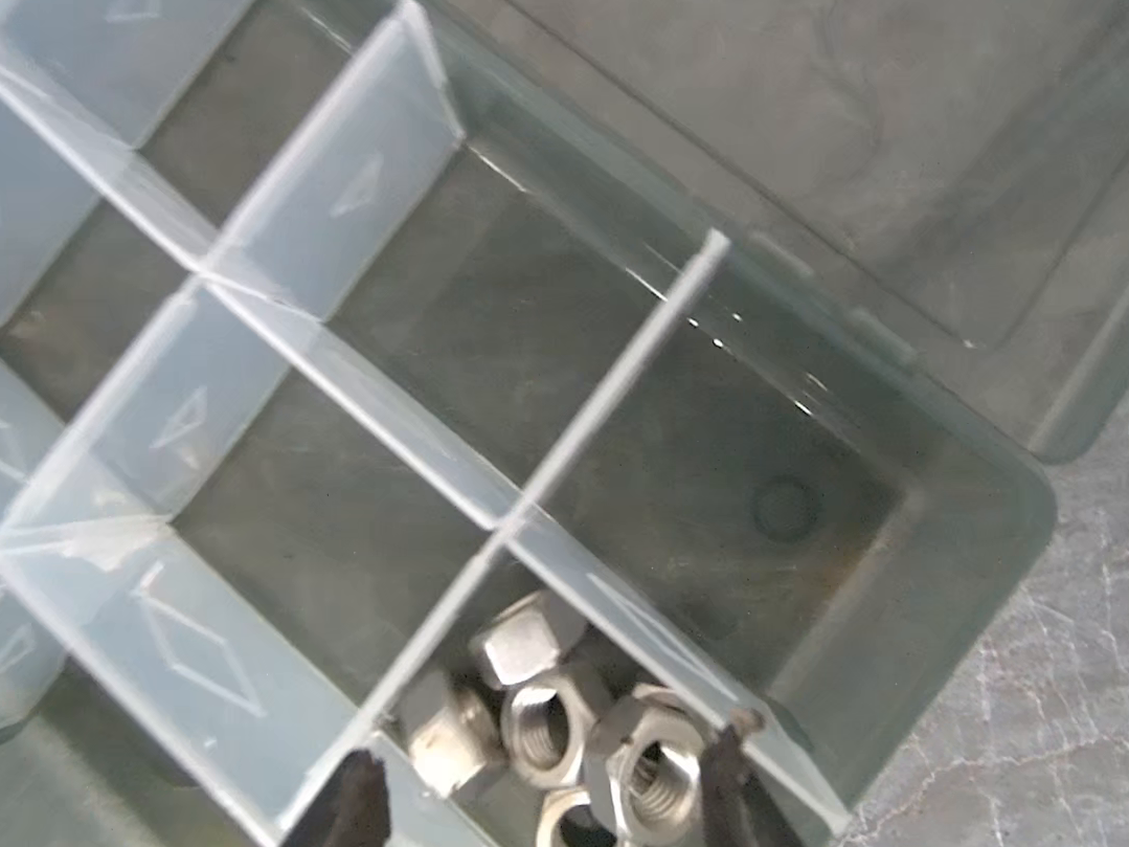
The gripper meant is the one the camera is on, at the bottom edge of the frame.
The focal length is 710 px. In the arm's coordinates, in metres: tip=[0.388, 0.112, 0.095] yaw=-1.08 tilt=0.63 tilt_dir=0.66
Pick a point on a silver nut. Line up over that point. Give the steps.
Silver nut: at (645, 747)
Where the gripper would land: (560, 686)
Gap right in the image ≈ 0.019 m
Gap up in the image ≈ -0.010 m
Image right, in the arm's axes = (cos(yaw), sin(yaw)) = (cos(-1.08), sin(-1.08)) = (0.471, -0.882)
Image up, in the arm's axes = (-sin(yaw), cos(yaw)) = (0.882, 0.471)
Move = gap right × image right + gap up × image up = 0.019 × (0.471, -0.882) + (-0.010) × (0.882, 0.471) = (0.000, -0.021) m
New position = tip + move = (0.388, 0.112) + (0.000, -0.021) = (0.388, 0.091) m
Length of the move = √(0.000² + (-0.021)²) = 0.021 m
Lined up before moving (within 0.02 m)? 0.021 ≥ 0.02, so no
